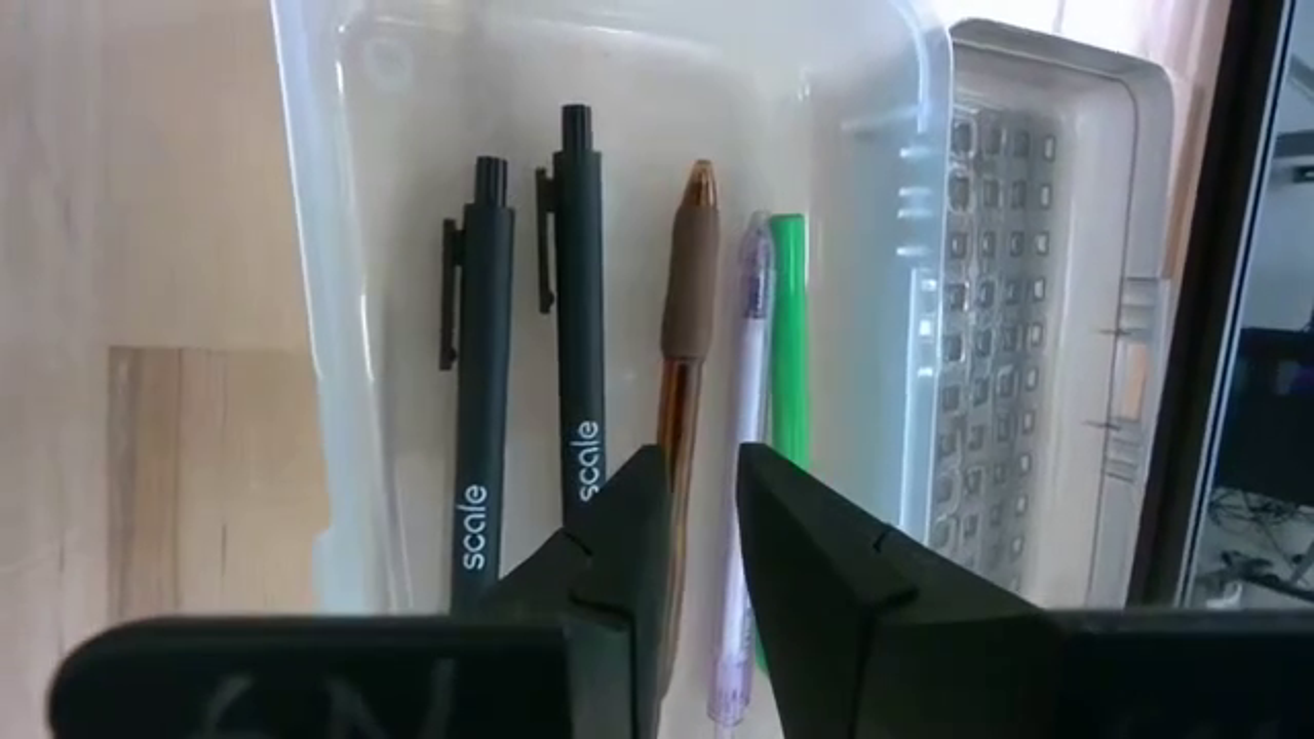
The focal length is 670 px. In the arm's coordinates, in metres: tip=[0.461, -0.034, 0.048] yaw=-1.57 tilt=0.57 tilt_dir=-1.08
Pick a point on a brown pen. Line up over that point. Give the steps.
Brown pen: pixel (688, 352)
Going straight down, the gripper lands at: (599, 432)
Offset right in the picture ≈ 0.024 m
Offset up in the picture ≈ 0.017 m
Picture right, in the arm's axes = (cos(yaw), sin(yaw)) = (cos(-1.57), sin(-1.57)) = (0.001, -1.000)
Picture up, in the arm's axes = (-sin(yaw), cos(yaw)) = (1.000, 0.001)
Move = offset right · picture right + offset up · picture up = 0.024 · (0.001, -1.000) + 0.017 · (1.000, 0.001) = (0.017, -0.024) m
New position = tip + move = (0.461, -0.034) + (0.017, -0.024) = (0.478, -0.058) m
Length of the move = √(0.017² + (-0.024)²) = 0.029 m
Lined up to begin with (within 0.02 m)? 0.029 ≥ 0.02, so no
